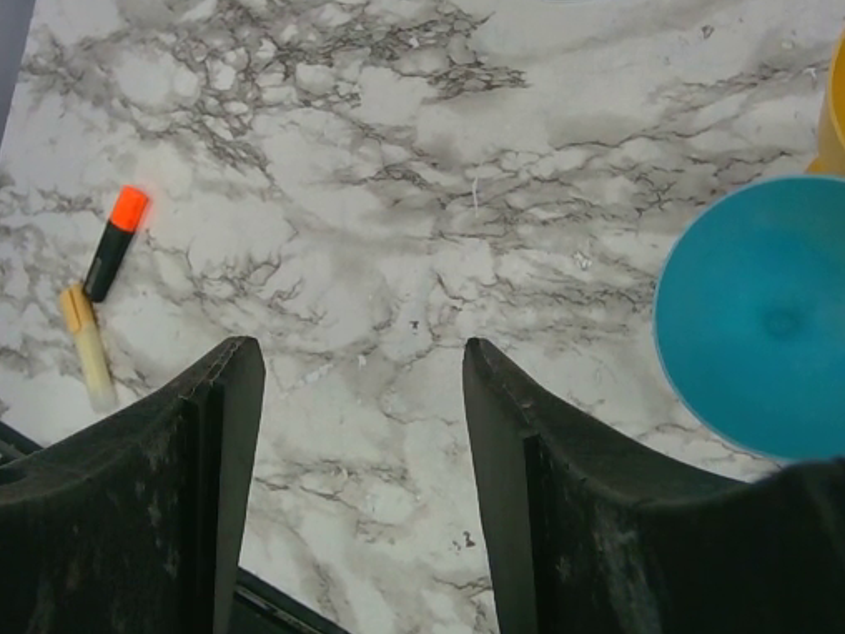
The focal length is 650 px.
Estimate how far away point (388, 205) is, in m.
0.450
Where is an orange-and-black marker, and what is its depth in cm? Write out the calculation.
Pixel: (133, 202)
Edges: (88, 298), (138, 189)
Size in the image = √((138 − 88)² + (298 − 189)²) = 120 px
Actual size ≈ 10.8 cm
Depth = focal length × actual size / size in the image = 650 × 10.8 / 120 = 58.5 cm
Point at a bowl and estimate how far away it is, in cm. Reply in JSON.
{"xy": [784, 307], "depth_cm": 32.4}
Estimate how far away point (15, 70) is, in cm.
71.5
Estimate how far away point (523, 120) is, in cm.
41.1
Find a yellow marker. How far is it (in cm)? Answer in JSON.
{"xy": [77, 310], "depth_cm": 57.4}
